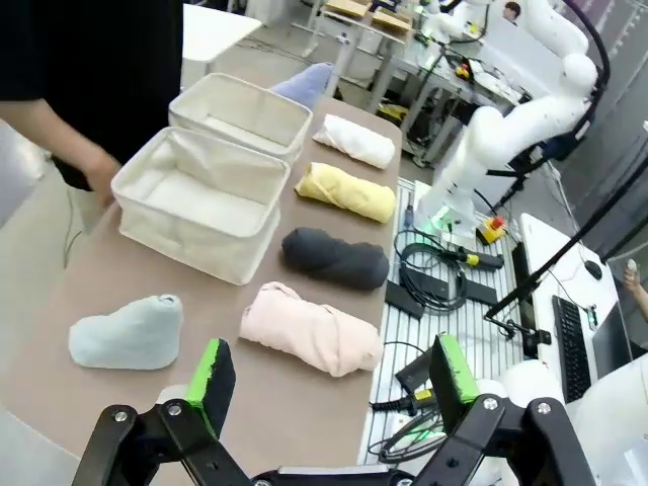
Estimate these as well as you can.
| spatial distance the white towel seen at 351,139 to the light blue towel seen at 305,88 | 8 inches. |
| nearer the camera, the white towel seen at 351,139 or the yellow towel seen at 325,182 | The yellow towel. |
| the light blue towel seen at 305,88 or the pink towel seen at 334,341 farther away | The light blue towel. |
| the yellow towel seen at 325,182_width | 3 inches. |
